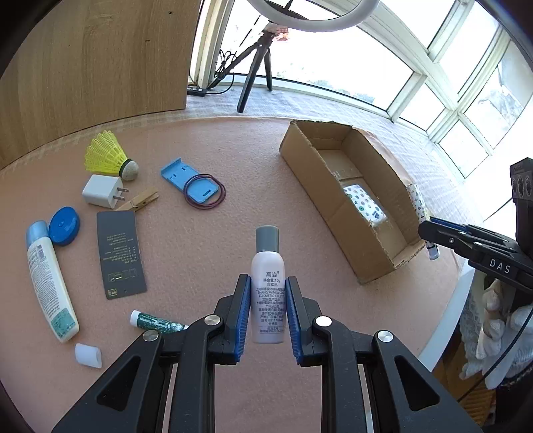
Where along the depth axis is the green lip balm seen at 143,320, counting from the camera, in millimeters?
142 mm
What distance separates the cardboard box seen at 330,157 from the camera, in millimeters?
365 mm
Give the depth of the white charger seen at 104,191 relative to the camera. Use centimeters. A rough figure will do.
18 cm
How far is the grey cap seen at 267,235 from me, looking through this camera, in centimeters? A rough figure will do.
13 cm
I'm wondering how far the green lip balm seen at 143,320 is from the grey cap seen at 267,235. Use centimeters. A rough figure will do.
13 cm
